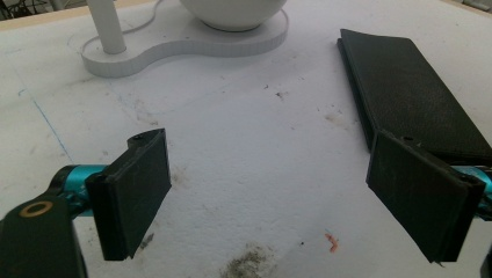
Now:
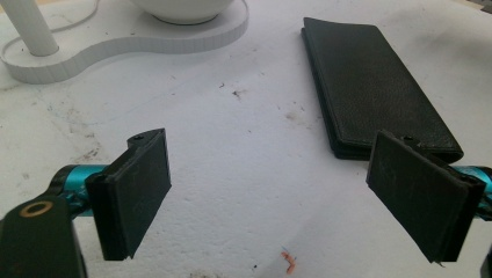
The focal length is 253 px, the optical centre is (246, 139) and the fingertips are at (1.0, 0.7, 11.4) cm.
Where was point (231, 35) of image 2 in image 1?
[273, 42]
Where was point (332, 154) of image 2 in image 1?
[369, 153]
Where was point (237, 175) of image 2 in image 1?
[283, 165]
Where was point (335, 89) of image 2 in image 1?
[372, 95]
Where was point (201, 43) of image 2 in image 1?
[246, 48]
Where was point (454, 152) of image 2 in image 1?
[488, 158]
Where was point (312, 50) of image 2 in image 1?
[349, 58]
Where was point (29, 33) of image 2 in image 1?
[105, 32]
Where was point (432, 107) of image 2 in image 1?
[466, 116]
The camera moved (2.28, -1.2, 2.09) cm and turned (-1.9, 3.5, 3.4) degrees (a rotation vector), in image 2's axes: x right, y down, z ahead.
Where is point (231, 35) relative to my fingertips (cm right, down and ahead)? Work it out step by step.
In image 1: (273, 42)
Lens distortion: small
Corrected for the turn = (273, 42) rotated by (1.9, -3.5, -3.4) degrees = (252, 32)
Parallax in x = 252 - 231 = 21 px
Pixels from centre = 252 - 246 = 6 px
Depth = (focal length * move right - pixels from centre * move ahead) / parallax = (253 * 2.28 - 6 * 2.09) / 21 = (576.84 - 12.54) / 21 = 564.3 / 21 = 26.9 cm
Right of the camera = (x - centre x) * depth / focal length = (231 - 246) * 26.9 / 253 = -1.6 cm
Down from the camera = (y - centre y) * depth / focal length = (35 - 139) * 26.9 / 253 = -11.1 cm
Offset = (right, down, depth) - fingertips = (-1.6, -11.1, 26.9) - (1.0, 0.7, 11.4) = (-2.6, -11.8, 15.5) cm
Is that point where the fingertips would close? no
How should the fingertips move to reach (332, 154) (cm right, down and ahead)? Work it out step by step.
In image 1: (369, 153)
Lens distortion: small
Corrected for the turn = (369, 153) rotated by (1.9, -3.5, -3.4) degrees = (351, 138)
Parallax in x = 351 - 332 = 19 px
Pixels from centre = 351 - 246 = 105 px
Depth = (focal length * move right - pixels from centre * move ahead) / parallax = (253 * 2.28 - 105 * 2.09) / 19 = (576.84 - 219.45) / 19 = 357.39 / 19 = 18.8 cm
Right of the camera = (x - centre x) * depth / focal length = (332 - 246) * 18.8 / 253 = 6.4 cm
Down from the camera = (y - centre y) * depth / focal length = (154 - 139) * 18.8 / 253 = 1.1 cm
Offset = (right, down, depth) - fingertips = (6.4, 1.1, 18.8) - (1.0, 0.7, 11.4) = (5.4, 0.4, 7.4) cm
Is that point where the fingertips would close? no
